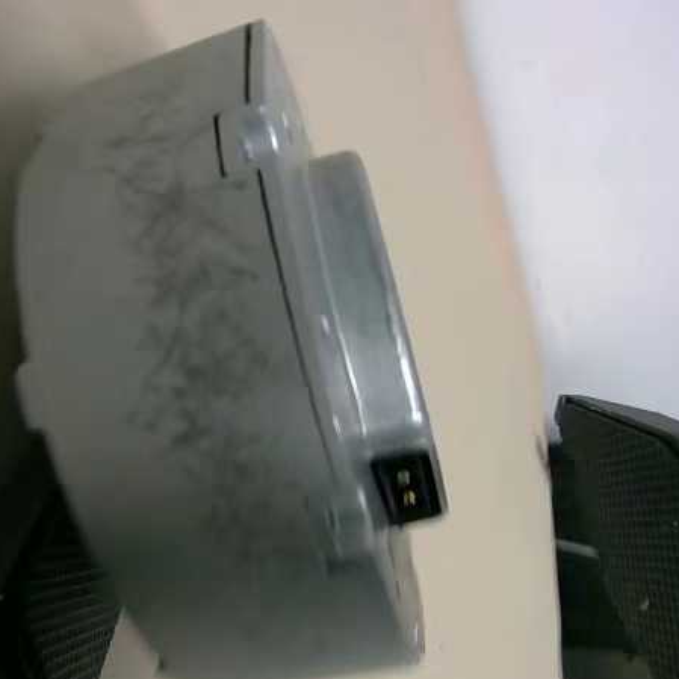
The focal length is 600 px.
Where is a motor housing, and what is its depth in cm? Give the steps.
Pixel: (156, 378)
Edge pixels: (27, 419), (405, 325)
Size in pixels = √((405 - 27)² + (419 - 325)²) = 390 px
Real size ≈ 4.1 cm
Distance = focal length · real size / size in pixels = 600 · 4.1 / 390 = 6.3 cm
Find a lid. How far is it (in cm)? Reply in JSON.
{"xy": [360, 331], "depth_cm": 6.4}
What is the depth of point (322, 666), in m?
0.071
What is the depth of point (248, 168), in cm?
6.1
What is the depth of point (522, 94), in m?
0.555
